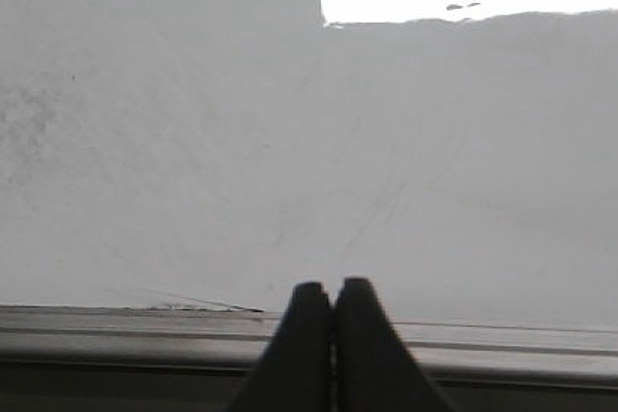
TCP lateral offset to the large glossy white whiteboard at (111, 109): 0.098 meters to the left
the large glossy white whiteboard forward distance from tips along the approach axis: 0.218 meters
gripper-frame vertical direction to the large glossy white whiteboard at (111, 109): down
